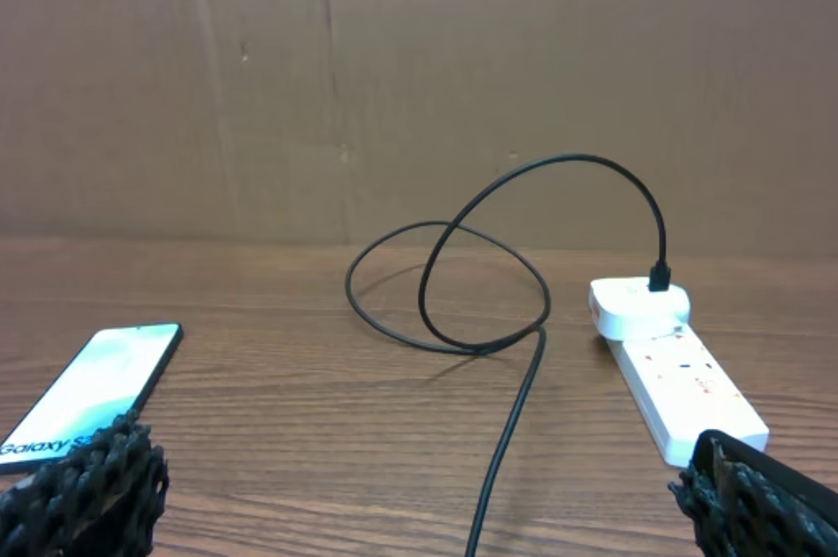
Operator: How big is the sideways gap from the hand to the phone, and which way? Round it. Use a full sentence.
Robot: The left/right displacement of the phone relative to the tool tip is 25 centimeters to the left.
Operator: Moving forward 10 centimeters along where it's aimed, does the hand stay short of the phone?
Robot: yep
